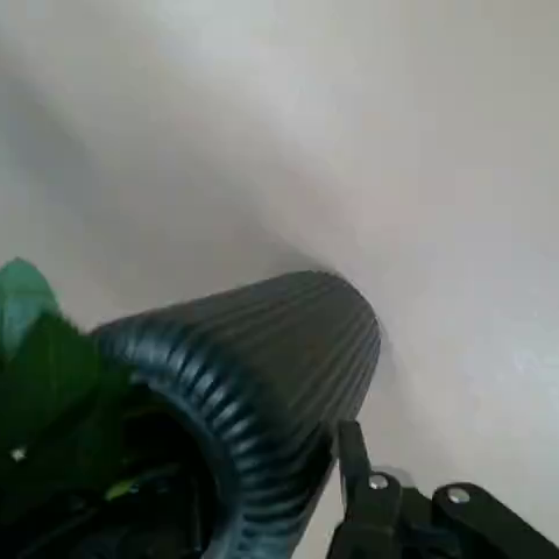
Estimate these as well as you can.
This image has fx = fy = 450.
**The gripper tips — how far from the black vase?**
4.1 cm.

